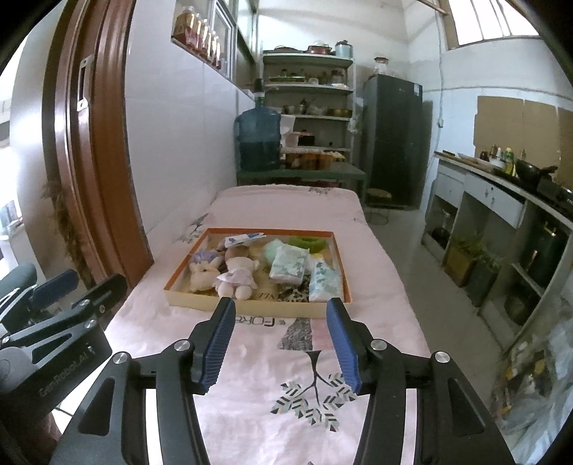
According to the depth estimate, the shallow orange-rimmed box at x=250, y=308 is three hundred eighteen millimetres from the camera.
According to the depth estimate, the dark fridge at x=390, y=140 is one thousand nine hundred thirty-four millimetres from the camera.
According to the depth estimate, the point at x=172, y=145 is five hundred one millimetres from the camera.
